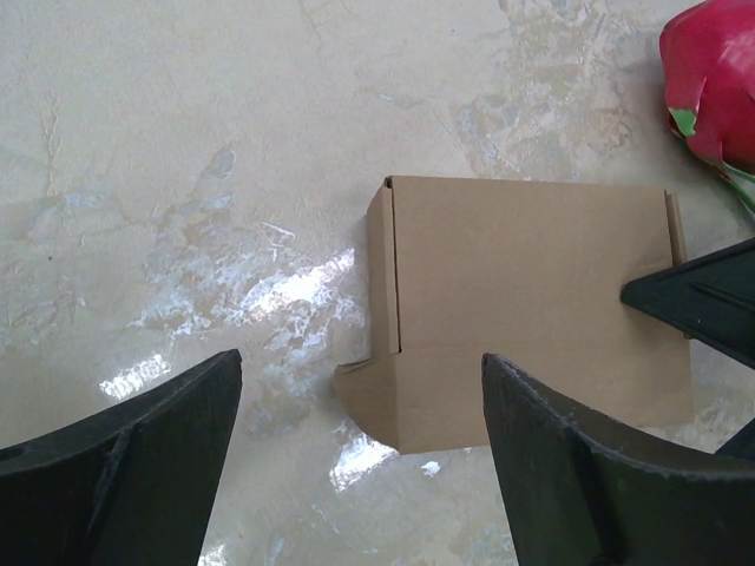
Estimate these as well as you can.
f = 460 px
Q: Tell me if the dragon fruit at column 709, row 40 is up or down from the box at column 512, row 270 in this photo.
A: Up
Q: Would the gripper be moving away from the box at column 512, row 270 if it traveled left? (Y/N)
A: Y
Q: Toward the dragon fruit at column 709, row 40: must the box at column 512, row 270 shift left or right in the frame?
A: Right
